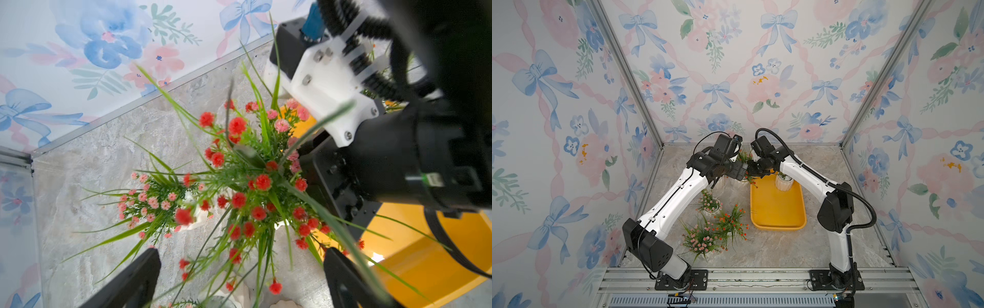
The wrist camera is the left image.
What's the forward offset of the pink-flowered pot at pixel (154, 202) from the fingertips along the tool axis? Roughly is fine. Approx. 10 cm.
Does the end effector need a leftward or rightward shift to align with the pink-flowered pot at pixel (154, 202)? Left.
